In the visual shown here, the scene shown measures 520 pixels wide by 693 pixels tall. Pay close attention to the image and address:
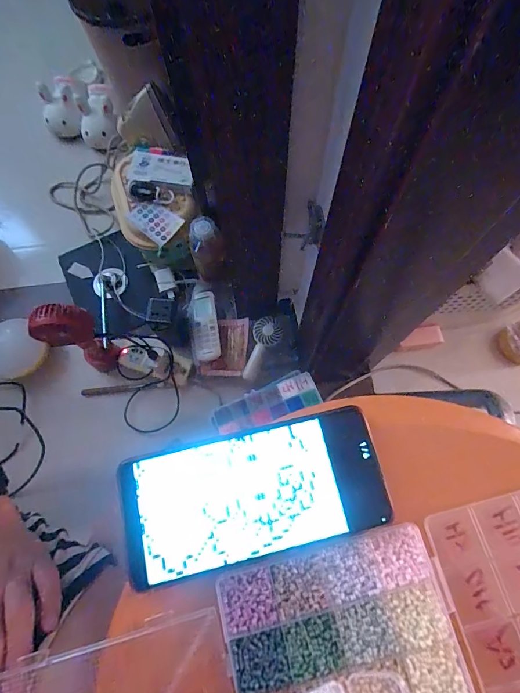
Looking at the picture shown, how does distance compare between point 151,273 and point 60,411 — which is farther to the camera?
point 151,273

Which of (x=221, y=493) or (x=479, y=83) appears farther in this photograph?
(x=479, y=83)

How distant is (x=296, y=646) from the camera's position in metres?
0.210

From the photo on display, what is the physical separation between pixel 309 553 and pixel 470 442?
13.8 cm

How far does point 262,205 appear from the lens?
597 millimetres

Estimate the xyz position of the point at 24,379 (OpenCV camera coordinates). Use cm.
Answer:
(-44.5, 6.3, 68.5)

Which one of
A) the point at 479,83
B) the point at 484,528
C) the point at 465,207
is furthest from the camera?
the point at 465,207

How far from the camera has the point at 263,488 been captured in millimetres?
233

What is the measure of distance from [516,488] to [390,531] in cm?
9.2

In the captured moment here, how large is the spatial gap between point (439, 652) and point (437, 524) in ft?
0.220

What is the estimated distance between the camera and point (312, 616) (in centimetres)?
21.5

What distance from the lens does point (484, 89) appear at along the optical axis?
0.345m

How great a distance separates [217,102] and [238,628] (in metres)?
0.773

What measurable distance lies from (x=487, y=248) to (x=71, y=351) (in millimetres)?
705

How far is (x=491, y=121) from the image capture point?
1.237 ft

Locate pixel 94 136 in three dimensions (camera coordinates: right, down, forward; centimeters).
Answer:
(-36.7, -46.6, 80.4)

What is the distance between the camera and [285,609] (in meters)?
0.215

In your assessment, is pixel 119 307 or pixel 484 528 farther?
pixel 119 307

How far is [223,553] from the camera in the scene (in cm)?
22.2

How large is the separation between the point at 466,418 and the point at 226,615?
207 mm

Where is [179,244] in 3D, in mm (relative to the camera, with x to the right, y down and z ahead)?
(-149, -190, 672)

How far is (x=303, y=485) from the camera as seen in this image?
0.769 ft

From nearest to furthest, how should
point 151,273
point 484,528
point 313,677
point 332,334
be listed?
point 313,677
point 484,528
point 332,334
point 151,273
